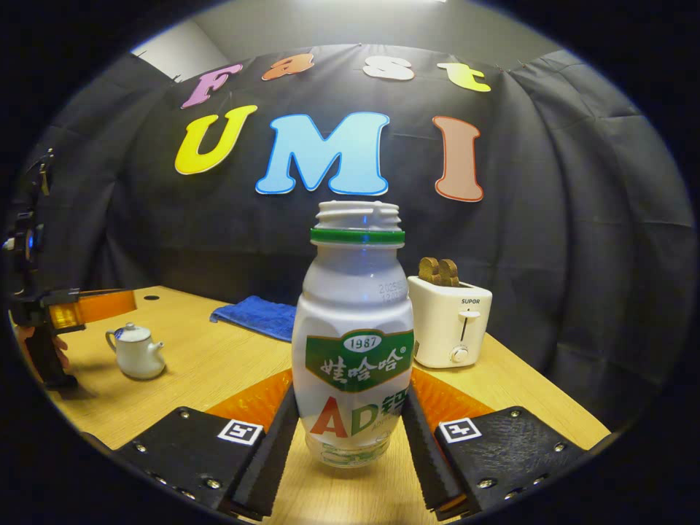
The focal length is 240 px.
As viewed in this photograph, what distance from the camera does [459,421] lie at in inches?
2.54

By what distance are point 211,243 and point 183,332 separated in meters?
0.33

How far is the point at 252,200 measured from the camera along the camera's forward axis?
578 millimetres

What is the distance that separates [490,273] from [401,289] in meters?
0.60

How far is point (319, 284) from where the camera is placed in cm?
8.8

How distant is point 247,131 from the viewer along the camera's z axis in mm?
565

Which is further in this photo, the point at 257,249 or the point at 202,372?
the point at 257,249

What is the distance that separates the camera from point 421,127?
1.766ft

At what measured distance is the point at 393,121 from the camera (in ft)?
1.77

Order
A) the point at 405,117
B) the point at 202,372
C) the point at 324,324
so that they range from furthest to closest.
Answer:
the point at 405,117 → the point at 202,372 → the point at 324,324

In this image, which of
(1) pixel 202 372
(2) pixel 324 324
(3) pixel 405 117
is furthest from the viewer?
(3) pixel 405 117

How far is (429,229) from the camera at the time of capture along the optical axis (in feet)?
1.85

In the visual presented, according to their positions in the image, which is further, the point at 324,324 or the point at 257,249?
the point at 257,249

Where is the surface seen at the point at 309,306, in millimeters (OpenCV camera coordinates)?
(-16, 19, 88)

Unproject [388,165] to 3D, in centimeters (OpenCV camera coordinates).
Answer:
(9.9, -28.3, 54.8)

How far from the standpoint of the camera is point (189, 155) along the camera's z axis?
588 mm

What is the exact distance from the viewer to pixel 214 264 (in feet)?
2.02

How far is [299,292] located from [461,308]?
1.354 ft

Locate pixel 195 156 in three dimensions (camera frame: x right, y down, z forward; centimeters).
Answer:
(-52.8, -41.7, 58.7)

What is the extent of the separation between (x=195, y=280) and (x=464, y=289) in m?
0.75

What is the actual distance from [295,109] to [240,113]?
0.21 meters

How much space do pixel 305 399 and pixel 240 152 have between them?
72.4 centimetres
